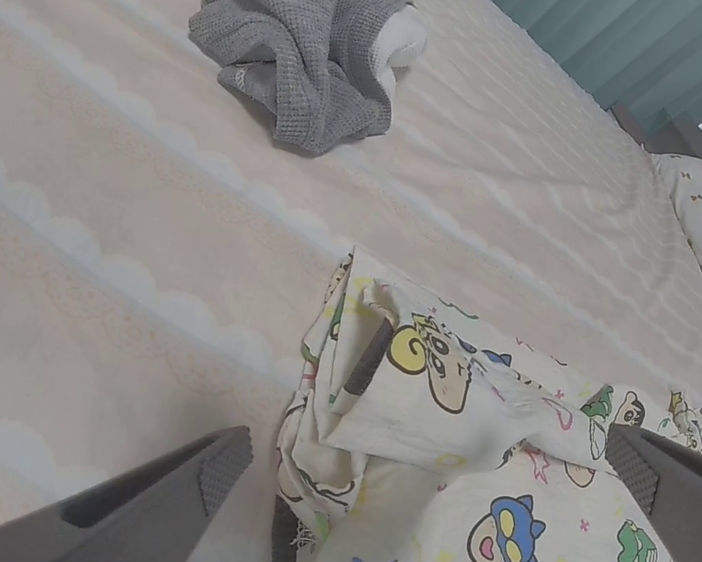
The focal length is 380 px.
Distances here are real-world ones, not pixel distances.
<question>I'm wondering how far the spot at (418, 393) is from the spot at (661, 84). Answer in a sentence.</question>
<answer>I get 183.1 centimetres.</answer>
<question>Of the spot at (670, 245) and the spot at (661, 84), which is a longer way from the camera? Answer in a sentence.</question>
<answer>The spot at (661, 84) is farther.</answer>
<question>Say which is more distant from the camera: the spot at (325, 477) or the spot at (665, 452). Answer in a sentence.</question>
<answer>The more distant is the spot at (325, 477).</answer>
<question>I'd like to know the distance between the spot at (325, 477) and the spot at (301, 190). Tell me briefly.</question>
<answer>Somewhere around 15.1 centimetres.</answer>
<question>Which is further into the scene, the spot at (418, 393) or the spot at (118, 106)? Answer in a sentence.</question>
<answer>I'd go with the spot at (118, 106).</answer>
